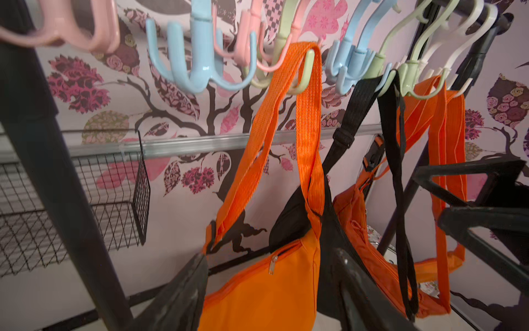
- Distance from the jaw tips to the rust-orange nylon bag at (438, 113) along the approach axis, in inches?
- Approximately 9.4 in.
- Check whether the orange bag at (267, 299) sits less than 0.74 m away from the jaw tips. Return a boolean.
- True
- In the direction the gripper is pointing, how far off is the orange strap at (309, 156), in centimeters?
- Approximately 14.3 cm.
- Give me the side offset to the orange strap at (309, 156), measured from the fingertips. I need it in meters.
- Right by 0.054 m.
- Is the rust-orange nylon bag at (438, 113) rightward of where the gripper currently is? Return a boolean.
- True
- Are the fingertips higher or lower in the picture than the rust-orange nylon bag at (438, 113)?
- Lower.
